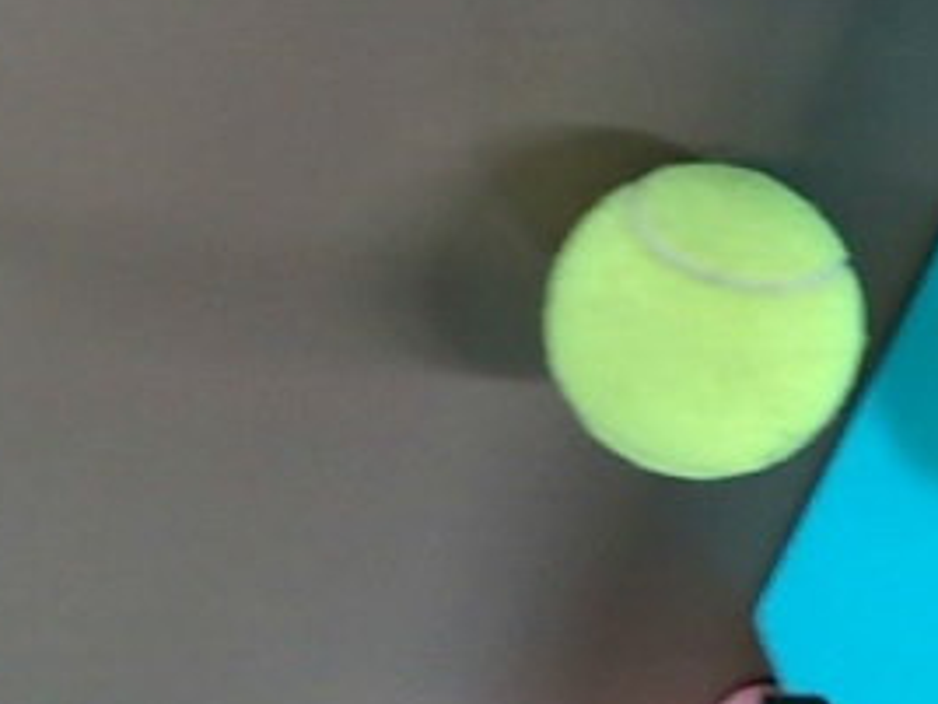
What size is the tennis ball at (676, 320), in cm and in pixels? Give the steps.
Physical size ≈ 6.9 cm
Opposite edges: (544, 320), (866, 320)
Apparent size = 866 - 544 = 322 px
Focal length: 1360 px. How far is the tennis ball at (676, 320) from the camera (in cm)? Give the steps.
Distance = focal length · physical size / apparent size = 1360 · 6.9 / 322 = 29.1 cm
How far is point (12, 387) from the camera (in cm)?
30.3
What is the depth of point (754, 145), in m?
0.316
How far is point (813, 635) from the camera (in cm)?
36.7
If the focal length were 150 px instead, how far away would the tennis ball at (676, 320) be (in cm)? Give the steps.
Distance = focal length · physical size / apparent size = 150 · 6.9 / 322 = 3.2 cm
